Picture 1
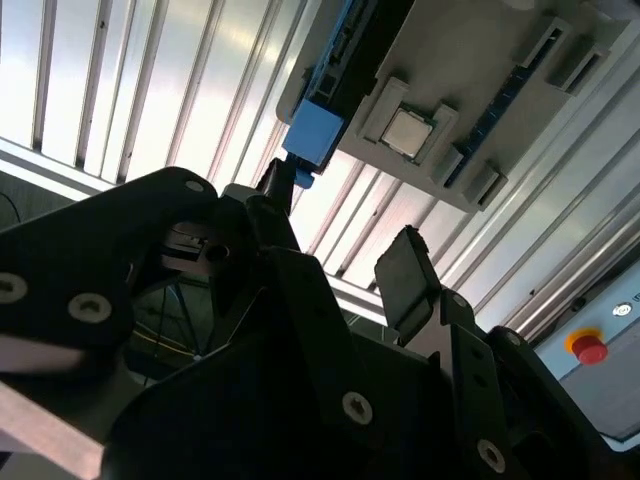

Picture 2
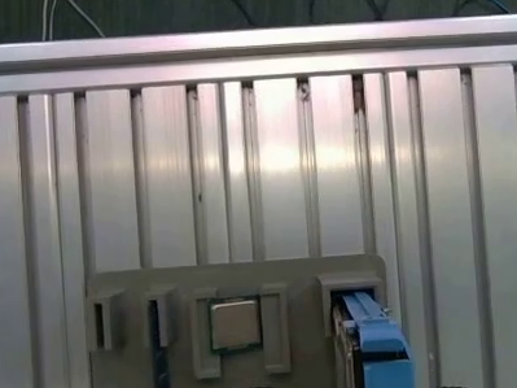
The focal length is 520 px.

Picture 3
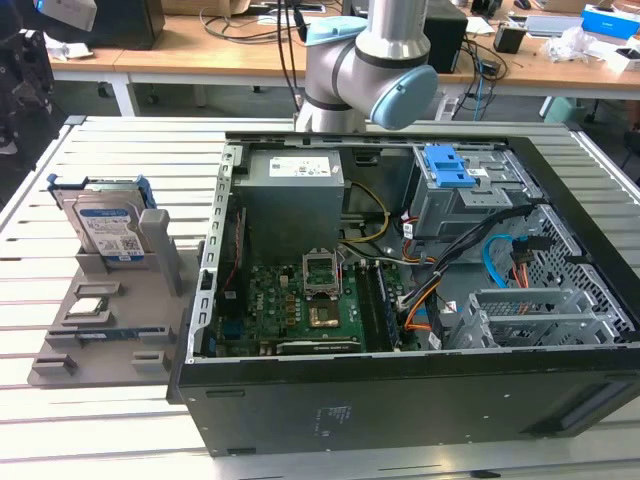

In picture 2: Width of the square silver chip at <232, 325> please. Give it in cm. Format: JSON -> {"value_cm": 3.4}
